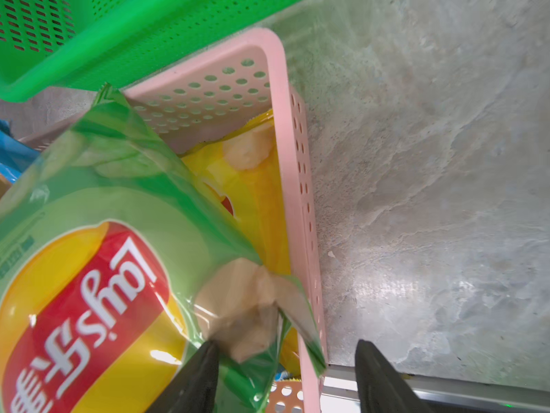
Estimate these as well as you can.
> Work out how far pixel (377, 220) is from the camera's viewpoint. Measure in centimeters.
18.6
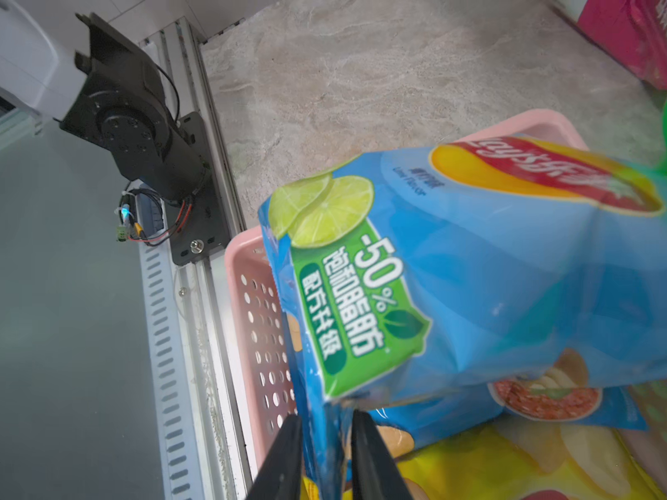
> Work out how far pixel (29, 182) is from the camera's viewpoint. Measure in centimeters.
46.3
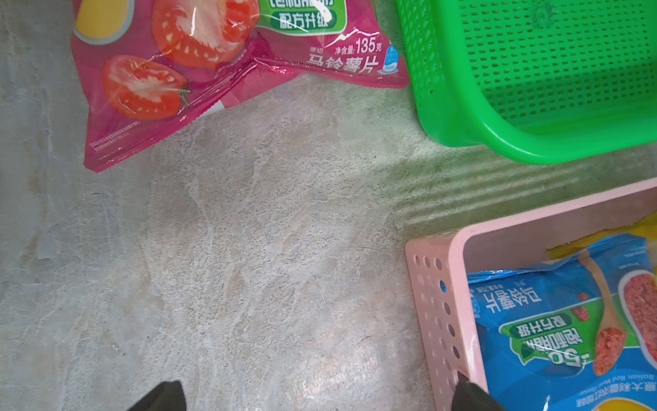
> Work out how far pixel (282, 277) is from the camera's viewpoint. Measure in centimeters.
22.9
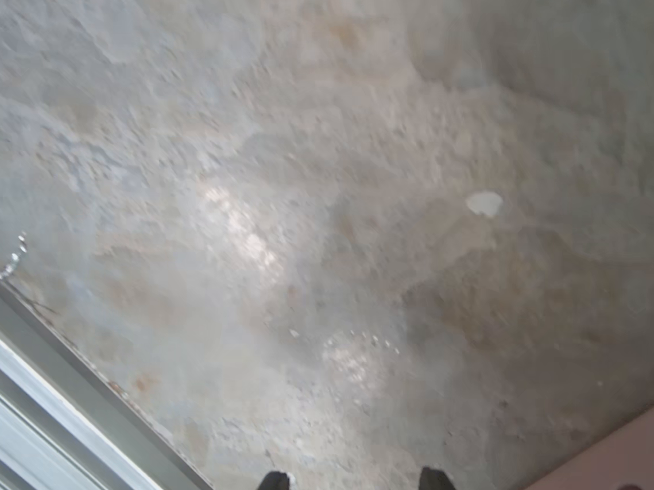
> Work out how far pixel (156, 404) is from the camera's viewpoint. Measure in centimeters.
13.4
